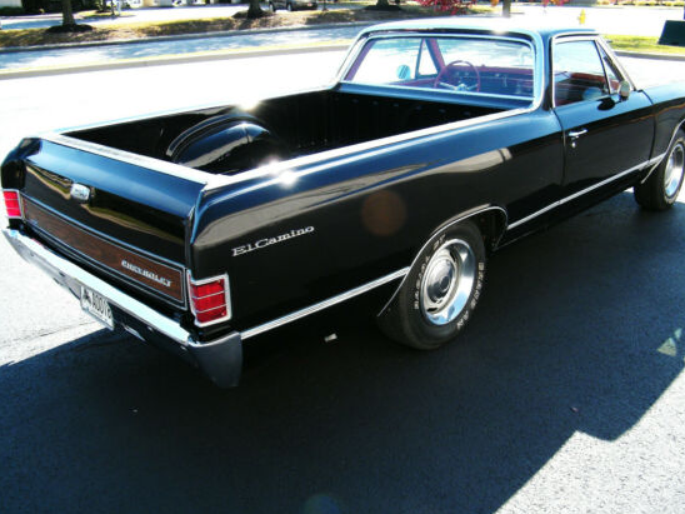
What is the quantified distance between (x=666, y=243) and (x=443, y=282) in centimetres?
252

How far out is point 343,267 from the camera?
8.66 ft

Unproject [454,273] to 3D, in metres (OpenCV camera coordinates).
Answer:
(0.63, 0.09, 3.49)

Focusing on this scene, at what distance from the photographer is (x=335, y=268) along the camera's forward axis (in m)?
2.61

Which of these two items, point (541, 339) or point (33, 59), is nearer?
point (541, 339)

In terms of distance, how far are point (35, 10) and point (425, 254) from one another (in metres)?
49.1

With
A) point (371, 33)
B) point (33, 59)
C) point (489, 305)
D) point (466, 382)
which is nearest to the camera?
point (466, 382)

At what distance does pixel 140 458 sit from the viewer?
8.85 feet

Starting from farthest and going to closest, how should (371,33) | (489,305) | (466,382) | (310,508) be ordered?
1. (371,33)
2. (489,305)
3. (466,382)
4. (310,508)

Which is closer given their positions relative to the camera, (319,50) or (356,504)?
(356,504)

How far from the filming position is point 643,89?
482 cm

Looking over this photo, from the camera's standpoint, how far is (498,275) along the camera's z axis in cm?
444

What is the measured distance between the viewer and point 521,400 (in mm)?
3043

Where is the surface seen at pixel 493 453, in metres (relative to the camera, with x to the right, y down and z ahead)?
(0.65, 0.84, 2.69)

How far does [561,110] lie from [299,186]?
2180mm

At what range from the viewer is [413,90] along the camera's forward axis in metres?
4.44

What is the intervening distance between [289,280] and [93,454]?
1.17 metres

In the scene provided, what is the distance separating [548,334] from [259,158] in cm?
197

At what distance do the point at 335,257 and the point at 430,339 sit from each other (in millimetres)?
1026

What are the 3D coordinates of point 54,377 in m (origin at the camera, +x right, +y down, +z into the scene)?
(-1.48, 0.62, 3.28)

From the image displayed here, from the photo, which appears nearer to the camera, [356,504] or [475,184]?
[356,504]

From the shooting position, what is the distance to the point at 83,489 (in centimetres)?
253

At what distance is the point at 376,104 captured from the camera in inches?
182
